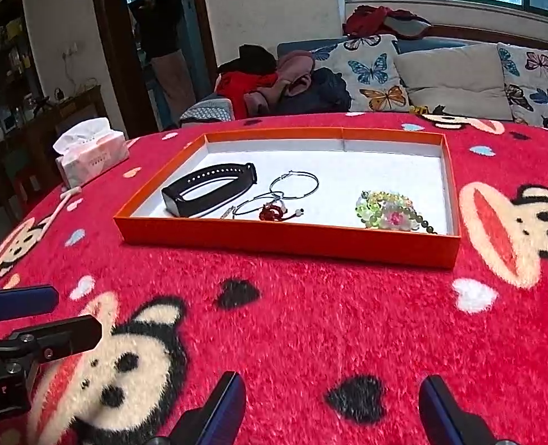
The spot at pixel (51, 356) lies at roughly 133 mm from the camera.
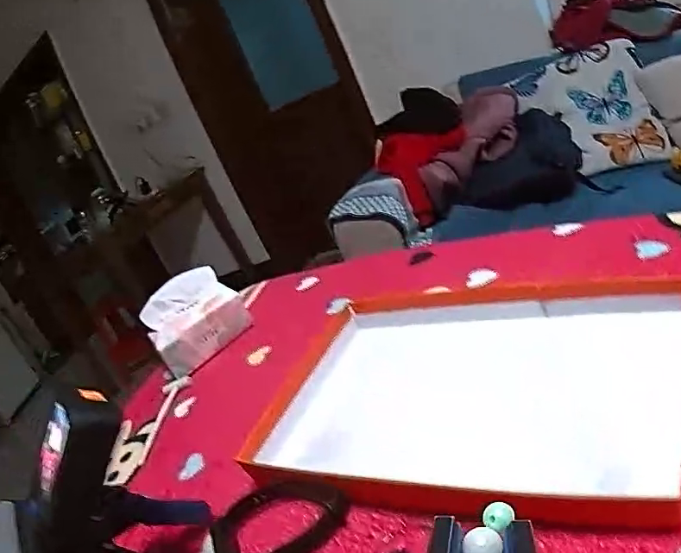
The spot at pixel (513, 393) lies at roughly 331 mm from the camera.
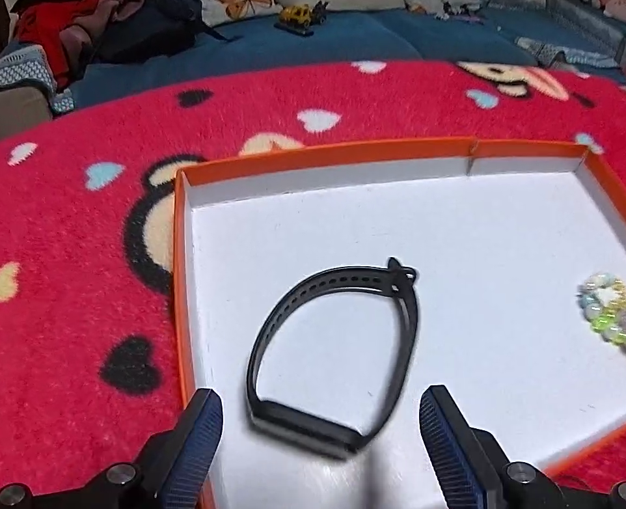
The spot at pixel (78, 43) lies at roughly 927 mm from the camera.
